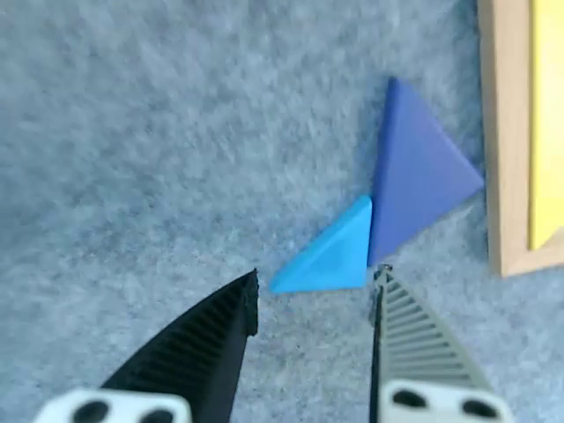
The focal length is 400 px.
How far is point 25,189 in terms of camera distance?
128 mm

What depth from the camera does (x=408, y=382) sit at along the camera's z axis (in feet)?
0.251

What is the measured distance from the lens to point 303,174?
130 mm

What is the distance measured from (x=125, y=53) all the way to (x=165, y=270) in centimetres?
7.6

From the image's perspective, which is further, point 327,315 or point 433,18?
point 327,315

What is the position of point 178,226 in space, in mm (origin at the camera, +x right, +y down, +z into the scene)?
(-36, 5, 138)

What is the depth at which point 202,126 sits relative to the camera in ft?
0.393

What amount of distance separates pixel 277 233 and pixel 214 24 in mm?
70

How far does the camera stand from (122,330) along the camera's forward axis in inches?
6.40

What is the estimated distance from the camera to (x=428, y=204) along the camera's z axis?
5.26 inches

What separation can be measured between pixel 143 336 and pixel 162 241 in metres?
0.049

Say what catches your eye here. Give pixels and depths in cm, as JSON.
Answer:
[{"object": "dark blue triangle", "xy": [414, 172], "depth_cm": 12.9}, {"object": "light blue triangle", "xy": [335, 256], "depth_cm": 14.2}]

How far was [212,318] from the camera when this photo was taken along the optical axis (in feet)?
0.338

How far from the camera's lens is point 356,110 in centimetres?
12.0

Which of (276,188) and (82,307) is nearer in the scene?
(276,188)

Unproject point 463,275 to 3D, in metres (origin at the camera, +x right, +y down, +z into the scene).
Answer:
(0.071, 0.025, 0.157)

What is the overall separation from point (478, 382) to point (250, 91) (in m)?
0.091

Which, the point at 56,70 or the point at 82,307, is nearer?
the point at 56,70
